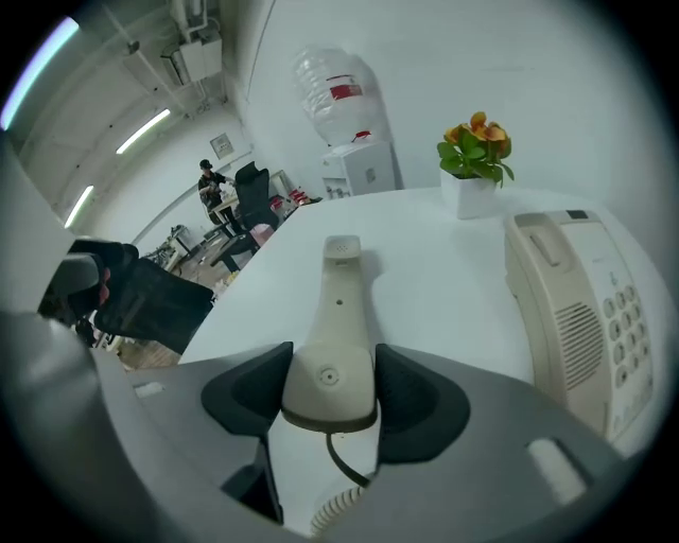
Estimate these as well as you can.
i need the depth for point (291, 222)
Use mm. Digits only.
407

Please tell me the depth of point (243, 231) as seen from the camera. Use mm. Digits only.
1575

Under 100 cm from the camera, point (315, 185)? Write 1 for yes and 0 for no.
0

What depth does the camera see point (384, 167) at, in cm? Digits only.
68

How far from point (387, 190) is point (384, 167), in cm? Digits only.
12

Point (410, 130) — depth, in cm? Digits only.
51

